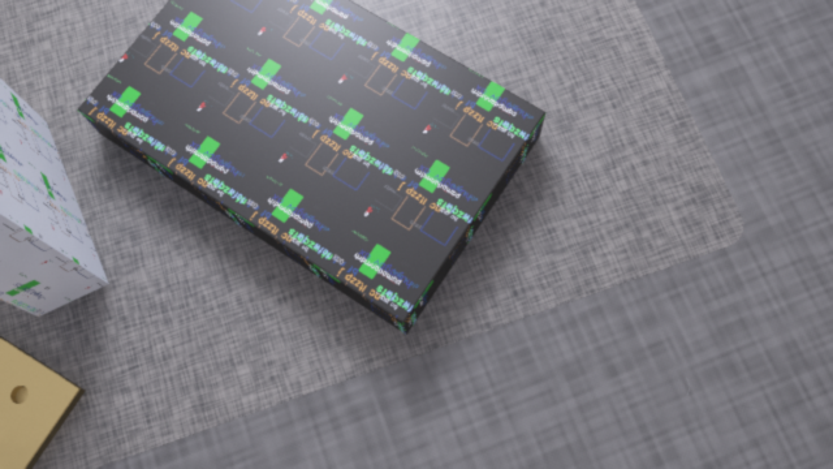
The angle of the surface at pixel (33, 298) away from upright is 0°.
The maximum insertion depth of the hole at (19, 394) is 0.006 m.
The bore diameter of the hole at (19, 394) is 0.010 m.
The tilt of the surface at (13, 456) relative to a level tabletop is 0°.
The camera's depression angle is 72°.
